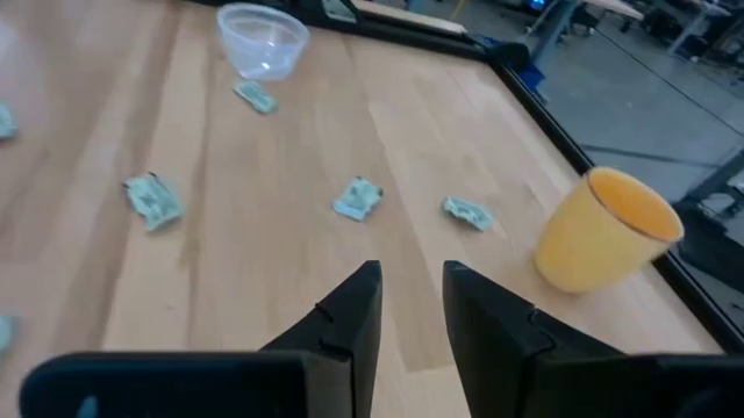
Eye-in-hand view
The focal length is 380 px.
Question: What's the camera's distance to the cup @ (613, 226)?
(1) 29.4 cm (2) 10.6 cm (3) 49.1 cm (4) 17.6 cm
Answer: (1)

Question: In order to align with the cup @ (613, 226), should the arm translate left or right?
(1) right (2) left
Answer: (1)

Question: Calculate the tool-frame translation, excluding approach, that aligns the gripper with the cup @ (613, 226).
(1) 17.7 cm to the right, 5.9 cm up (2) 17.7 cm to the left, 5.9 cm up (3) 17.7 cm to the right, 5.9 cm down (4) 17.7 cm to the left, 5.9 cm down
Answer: (3)

